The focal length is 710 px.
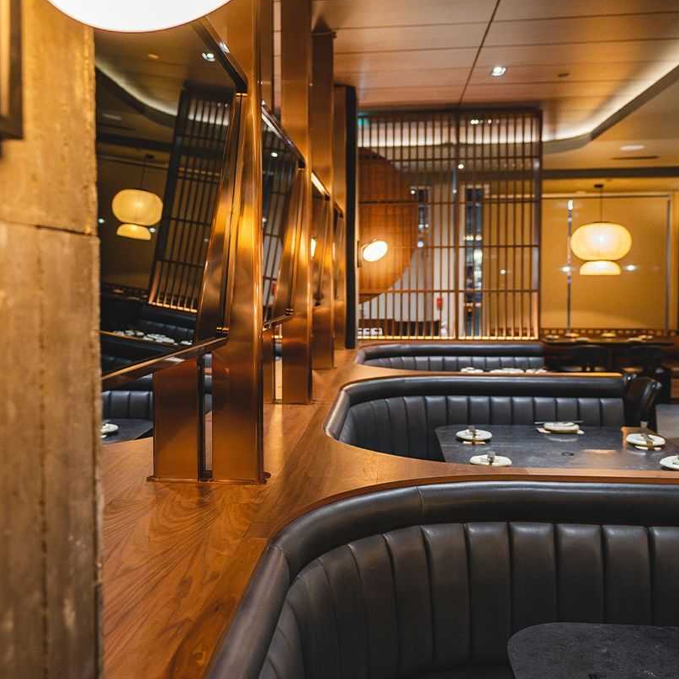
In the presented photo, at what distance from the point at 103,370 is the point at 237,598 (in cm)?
49

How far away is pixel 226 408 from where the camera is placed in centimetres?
202

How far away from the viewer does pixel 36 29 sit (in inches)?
21.8

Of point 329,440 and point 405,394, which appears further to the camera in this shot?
point 405,394

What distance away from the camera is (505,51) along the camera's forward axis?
547 cm

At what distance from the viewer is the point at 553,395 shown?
180 inches

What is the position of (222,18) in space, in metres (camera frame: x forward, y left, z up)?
(1.94, 0.32, 0.88)

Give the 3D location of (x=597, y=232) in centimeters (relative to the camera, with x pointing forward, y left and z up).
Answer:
(924, -336, 139)

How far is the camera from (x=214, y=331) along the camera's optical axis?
183cm

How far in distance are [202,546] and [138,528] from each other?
0.20 m

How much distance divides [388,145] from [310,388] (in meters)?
5.34

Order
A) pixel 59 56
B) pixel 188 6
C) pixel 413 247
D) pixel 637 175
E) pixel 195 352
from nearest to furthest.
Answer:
pixel 59 56 < pixel 188 6 < pixel 195 352 < pixel 413 247 < pixel 637 175

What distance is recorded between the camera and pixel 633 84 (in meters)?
6.41

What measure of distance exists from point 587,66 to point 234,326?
16.5 ft

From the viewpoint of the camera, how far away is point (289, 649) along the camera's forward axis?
1414 millimetres

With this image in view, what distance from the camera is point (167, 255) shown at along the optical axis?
53.4 inches

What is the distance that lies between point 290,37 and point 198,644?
3204 mm

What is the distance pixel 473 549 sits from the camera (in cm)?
202

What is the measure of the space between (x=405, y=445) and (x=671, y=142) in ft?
19.4

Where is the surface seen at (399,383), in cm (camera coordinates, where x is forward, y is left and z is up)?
(454, -38, -28)

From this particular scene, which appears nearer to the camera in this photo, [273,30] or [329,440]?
[329,440]

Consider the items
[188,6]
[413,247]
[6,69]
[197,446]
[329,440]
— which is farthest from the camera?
[413,247]
